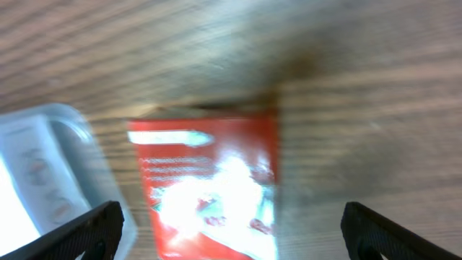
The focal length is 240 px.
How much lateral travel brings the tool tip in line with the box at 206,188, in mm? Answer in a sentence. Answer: Lining my fingers up with the box at 206,188 takes a sideways move of 11 millimeters left.
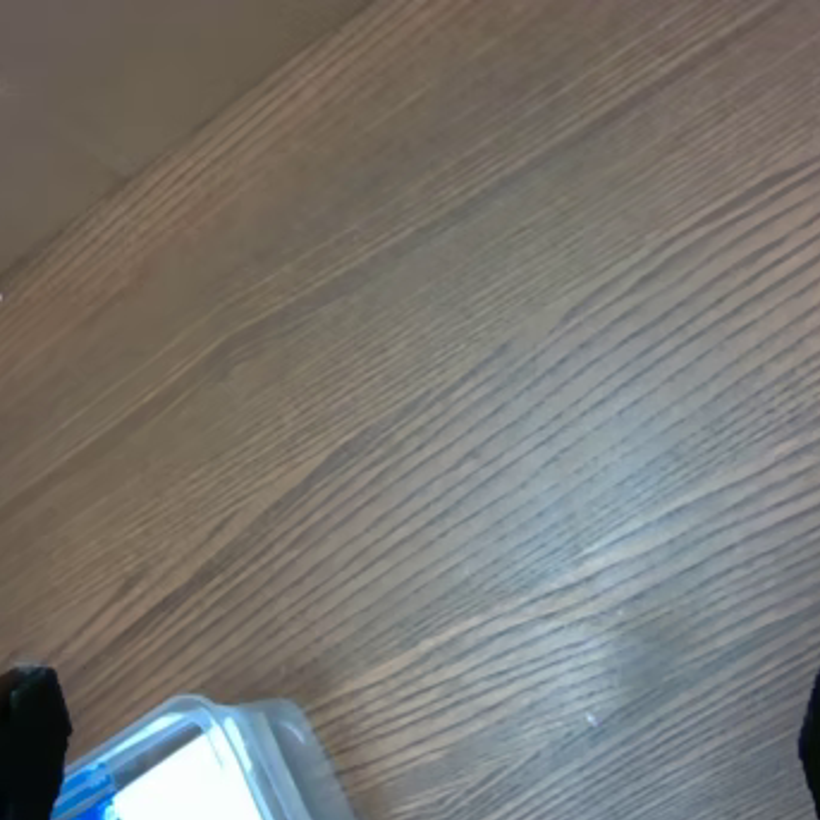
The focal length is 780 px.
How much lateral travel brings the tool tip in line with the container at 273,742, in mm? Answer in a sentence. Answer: Lining my fingers up with the container at 273,742 takes a sideways move of 77 millimeters left.
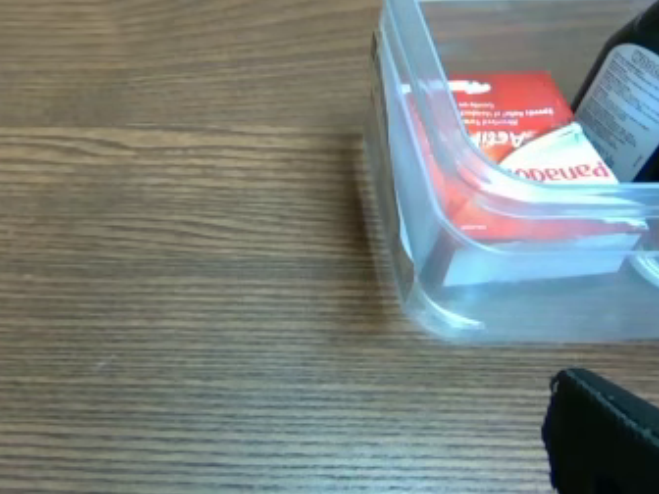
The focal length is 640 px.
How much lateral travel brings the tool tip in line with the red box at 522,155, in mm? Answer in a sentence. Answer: Lining my fingers up with the red box at 522,155 takes a sideways move of 109 millimeters right.
